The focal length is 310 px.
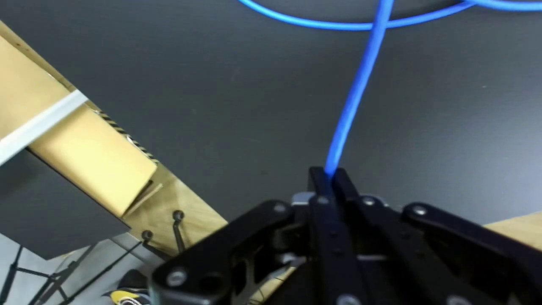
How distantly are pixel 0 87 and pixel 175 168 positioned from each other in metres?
0.815

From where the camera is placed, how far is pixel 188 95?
1.206ft

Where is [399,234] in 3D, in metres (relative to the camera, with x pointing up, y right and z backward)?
(-0.026, 0.040, -0.098)

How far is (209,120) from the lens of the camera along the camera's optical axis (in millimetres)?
385

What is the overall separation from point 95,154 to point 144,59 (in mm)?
898

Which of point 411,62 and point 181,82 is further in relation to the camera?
point 181,82

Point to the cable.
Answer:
(358, 85)

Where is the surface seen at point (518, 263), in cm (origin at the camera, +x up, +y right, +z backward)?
(-3.3, 7.3, -9.3)

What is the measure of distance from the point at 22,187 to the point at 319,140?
3.631 ft

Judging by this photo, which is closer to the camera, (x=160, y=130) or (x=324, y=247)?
(x=324, y=247)

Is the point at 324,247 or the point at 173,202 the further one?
the point at 173,202

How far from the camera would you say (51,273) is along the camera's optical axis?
179.9cm

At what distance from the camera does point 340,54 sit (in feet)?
0.993

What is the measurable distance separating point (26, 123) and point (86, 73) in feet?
2.449

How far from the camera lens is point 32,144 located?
945mm

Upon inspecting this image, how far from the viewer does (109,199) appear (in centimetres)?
110.5

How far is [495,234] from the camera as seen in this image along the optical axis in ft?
0.351

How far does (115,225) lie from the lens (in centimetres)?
109.8
